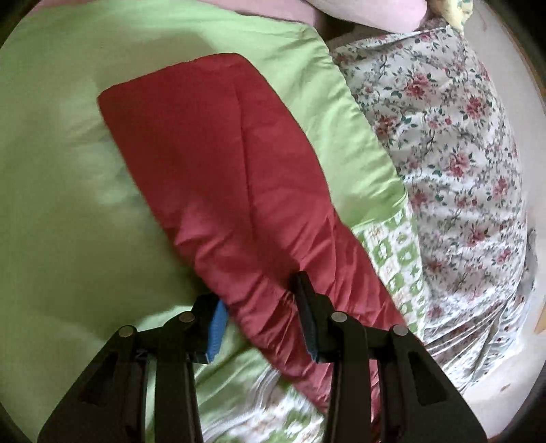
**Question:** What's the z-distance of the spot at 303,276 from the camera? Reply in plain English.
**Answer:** Seen from the camera, the spot at 303,276 lies at a depth of 10.7 centimetres.

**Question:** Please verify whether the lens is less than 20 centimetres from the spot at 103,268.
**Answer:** yes

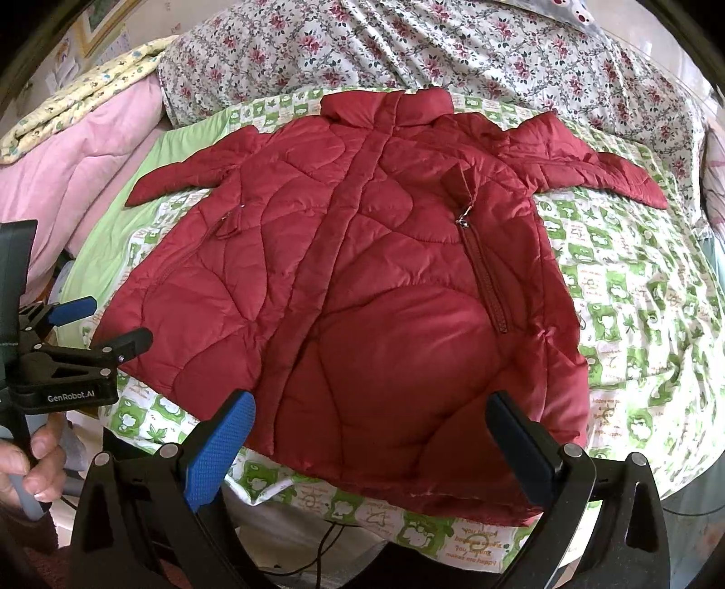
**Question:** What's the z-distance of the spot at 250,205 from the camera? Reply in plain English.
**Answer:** Seen from the camera, the spot at 250,205 lies at a depth of 31.3 centimetres.

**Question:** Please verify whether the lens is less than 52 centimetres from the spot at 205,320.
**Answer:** yes

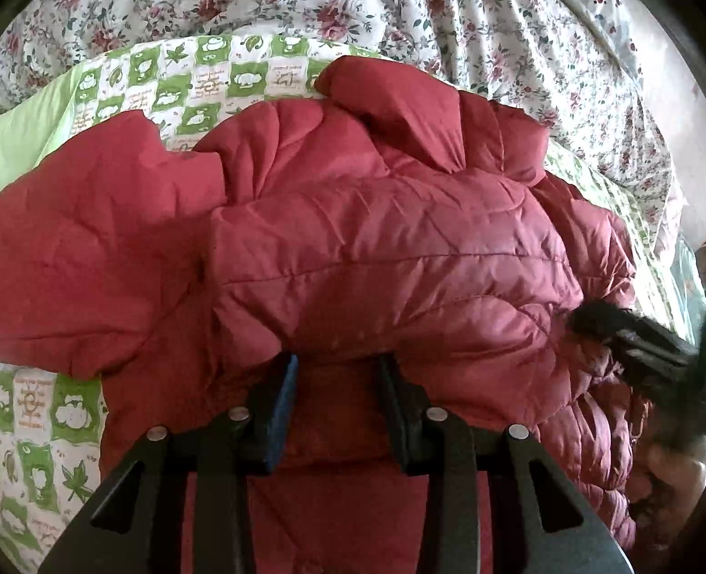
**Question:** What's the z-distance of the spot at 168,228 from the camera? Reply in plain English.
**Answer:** Seen from the camera, the spot at 168,228 lies at a depth of 10.6 centimetres.

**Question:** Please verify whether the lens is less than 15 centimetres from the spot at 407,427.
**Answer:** yes

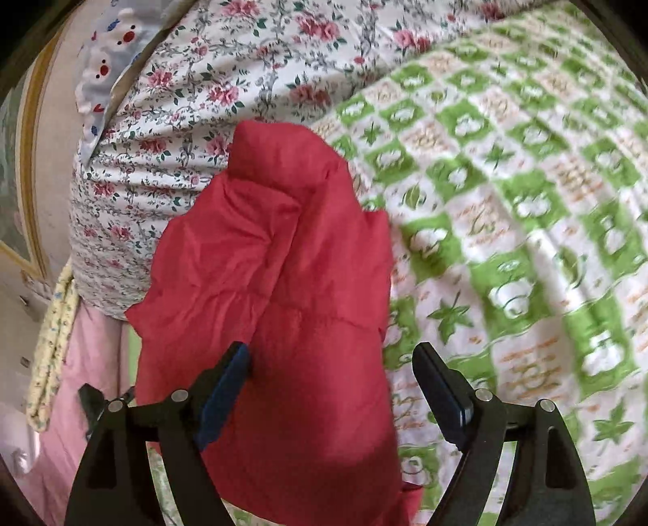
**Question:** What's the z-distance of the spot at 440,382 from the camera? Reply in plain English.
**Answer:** Seen from the camera, the spot at 440,382 lies at a depth of 7.9 centimetres.

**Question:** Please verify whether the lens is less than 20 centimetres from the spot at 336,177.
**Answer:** yes

